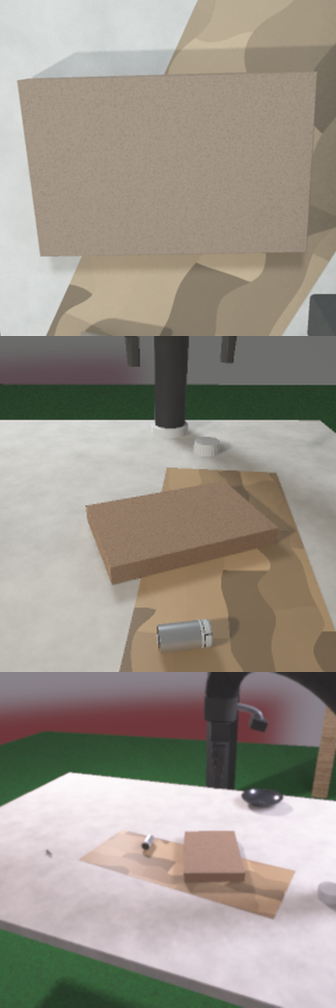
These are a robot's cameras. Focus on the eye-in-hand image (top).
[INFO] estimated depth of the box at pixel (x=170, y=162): 33.0 cm
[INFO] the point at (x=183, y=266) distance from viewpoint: 38.4 cm
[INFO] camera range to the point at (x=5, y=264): 39.3 cm
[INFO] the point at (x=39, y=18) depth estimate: 33.1 cm
